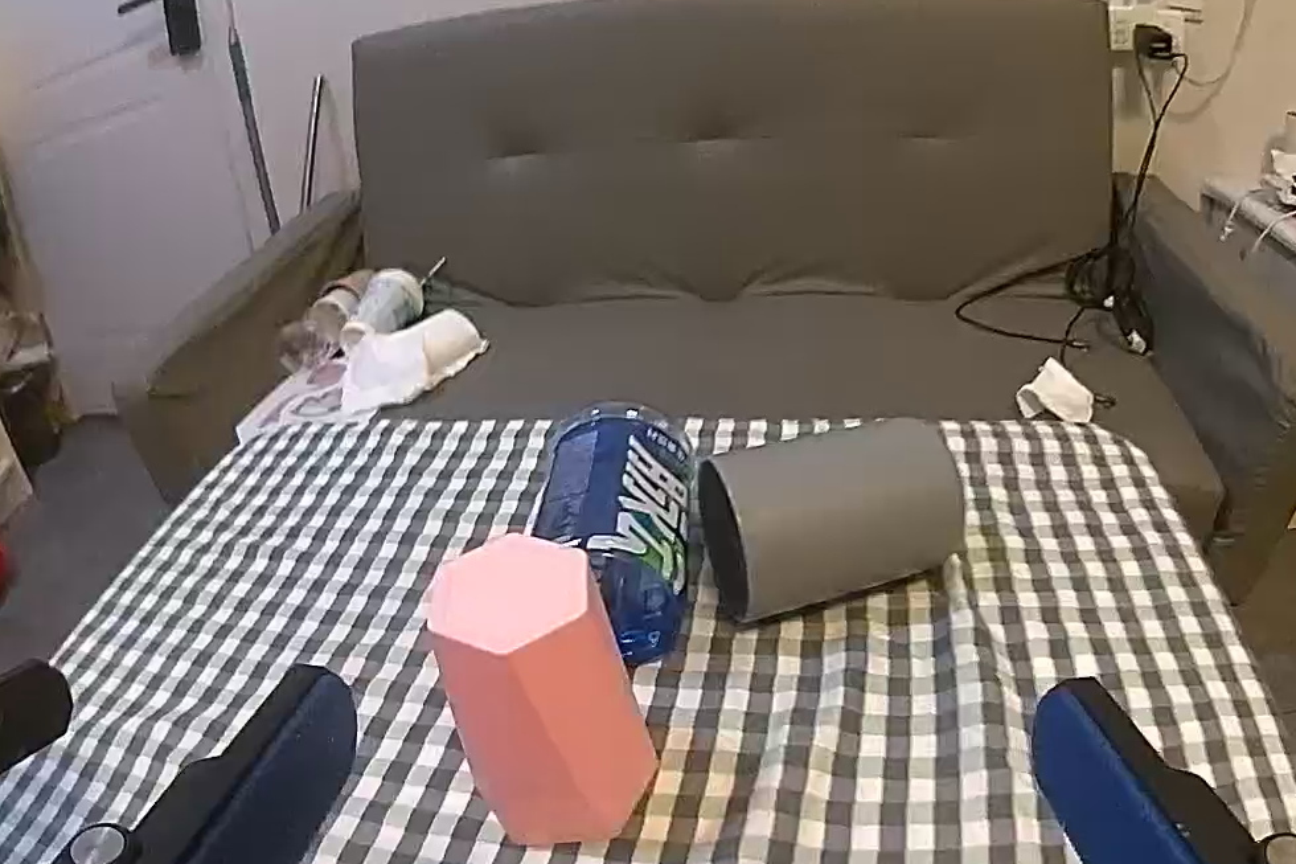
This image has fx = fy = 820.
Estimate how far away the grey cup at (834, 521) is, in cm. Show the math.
Actual size: about 7.1 cm
Edge pixels: (813, 434), (853, 597)
Apparent size = sqrt((853 - 813)^2 + (597 - 434)^2) = 168 px
Depth = focal length * actual size / apparent size = 820 * 7.1 / 168 = 34.7 cm
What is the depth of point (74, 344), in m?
1.626
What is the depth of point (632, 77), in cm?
110.3
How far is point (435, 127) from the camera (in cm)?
116.7
